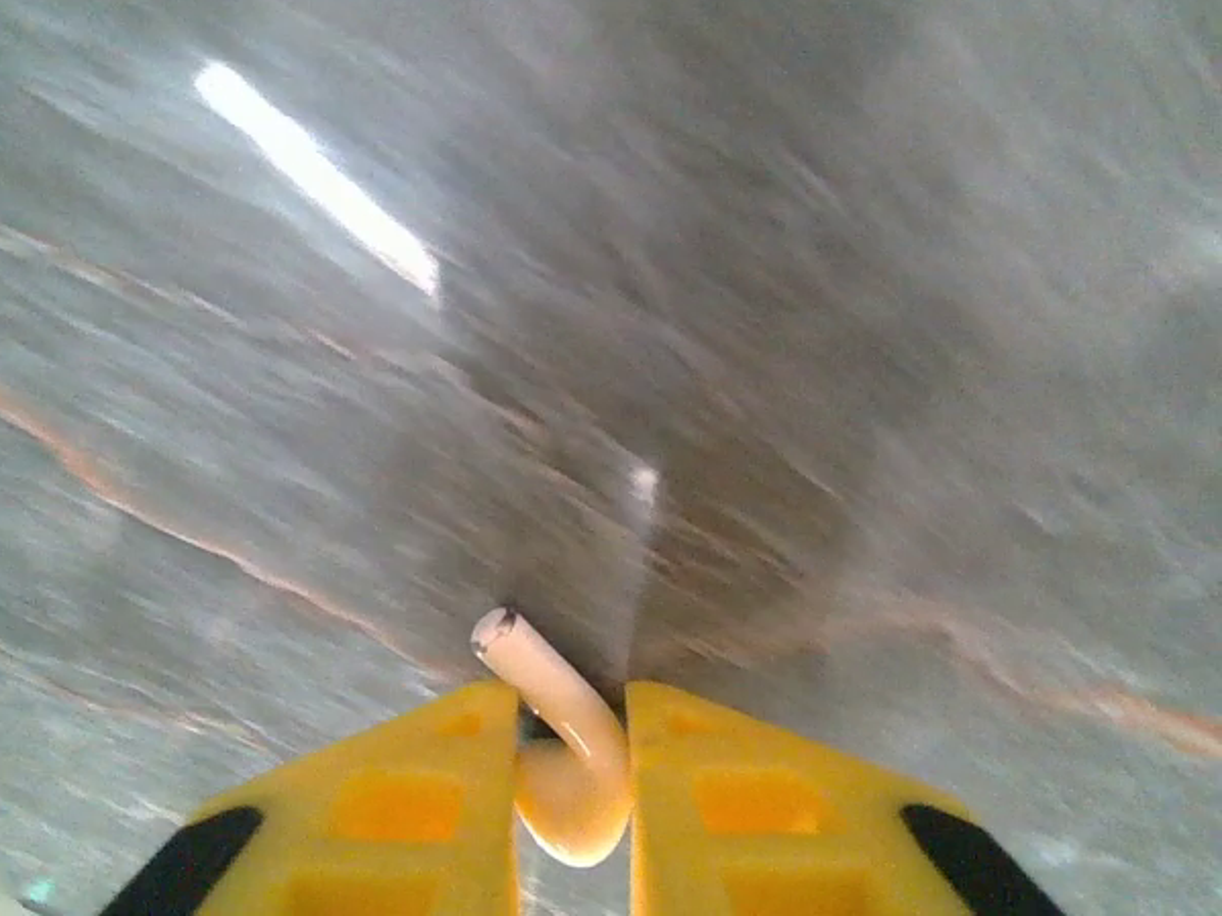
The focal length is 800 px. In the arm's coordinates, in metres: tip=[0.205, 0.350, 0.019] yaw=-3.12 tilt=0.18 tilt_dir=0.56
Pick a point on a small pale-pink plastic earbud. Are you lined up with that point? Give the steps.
Small pale-pink plastic earbud: at (570, 764)
Spot straight below the gripper: (580, 719)
Gap right in the image ~ -0.001 m
Gap up in the image ~ -0.001 m
Image right, in the arm's axes = (cos(yaw), sin(yaw)) = (cos(-3.12), sin(-3.12)) = (-1.000, -0.022)
Image up, in the arm's axes = (-sin(yaw), cos(yaw)) = (0.022, -1.000)
Move = gap right * image right + gap up * image up = -0.001 * (-1.000, -0.022) + (-0.001) * (0.022, -1.000) = (0.001, 0.001) m
Goal = tip + move = (0.205, 0.350) + (0.001, 0.001) = (0.206, 0.351) m
Length of the move = sqrt(0.001**2 + 0.001**2) = 0.001 m
Lined up (within 0.02 m)? 0.001 < 0.02, so yes
